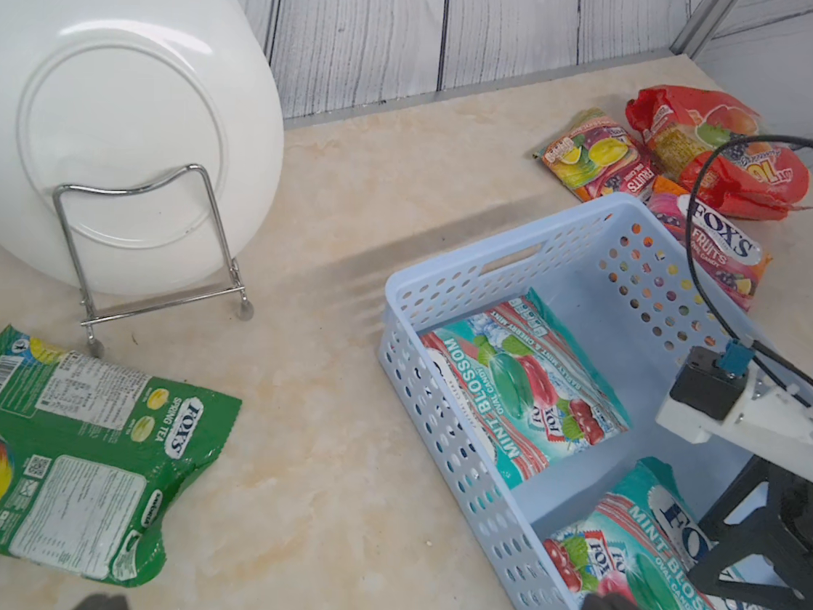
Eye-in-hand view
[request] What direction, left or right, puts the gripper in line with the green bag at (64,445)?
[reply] Left.
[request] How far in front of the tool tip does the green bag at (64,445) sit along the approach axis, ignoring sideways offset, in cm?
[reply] I'd say 18.1 centimetres.
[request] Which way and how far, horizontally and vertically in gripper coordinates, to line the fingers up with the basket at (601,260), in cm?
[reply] The in-plane displacement from the gripper axis to the basket at (601,260) amounts to 23.8 centimetres to the right and 6.0 centimetres down.
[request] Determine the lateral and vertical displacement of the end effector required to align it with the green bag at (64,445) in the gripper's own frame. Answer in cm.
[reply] It's 17.3 centimetres to the left and 11.1 centimetres down in the gripper's frame.
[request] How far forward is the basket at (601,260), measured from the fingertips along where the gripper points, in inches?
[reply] 14.2 inches or so.
